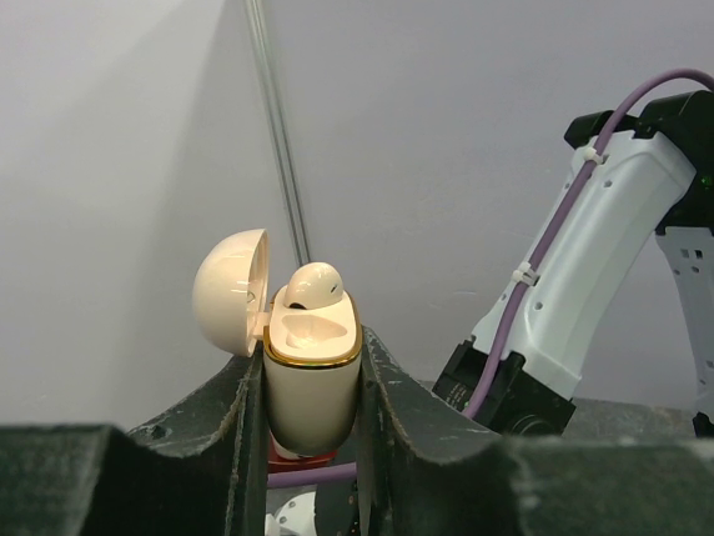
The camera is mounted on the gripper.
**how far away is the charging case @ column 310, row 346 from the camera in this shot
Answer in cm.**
roughly 11.9 cm

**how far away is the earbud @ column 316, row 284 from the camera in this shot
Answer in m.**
roughly 0.132 m

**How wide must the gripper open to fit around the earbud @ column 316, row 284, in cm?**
roughly 1.5 cm

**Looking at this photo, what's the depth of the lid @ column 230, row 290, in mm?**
roughly 122 mm

